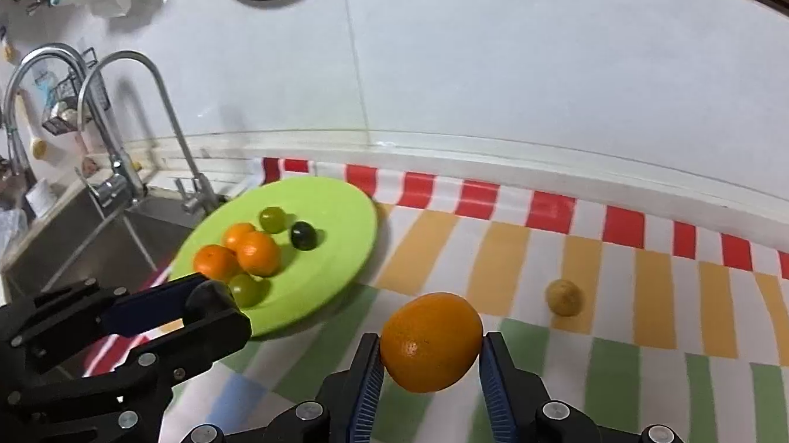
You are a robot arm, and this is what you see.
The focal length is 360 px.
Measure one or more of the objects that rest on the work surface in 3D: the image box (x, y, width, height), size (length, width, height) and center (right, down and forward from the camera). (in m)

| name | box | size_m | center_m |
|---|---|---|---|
| small brown round fruit | [546, 279, 38, 38] | [0.025, 0.018, 0.023] | [0.120, 0.057, 0.232] |

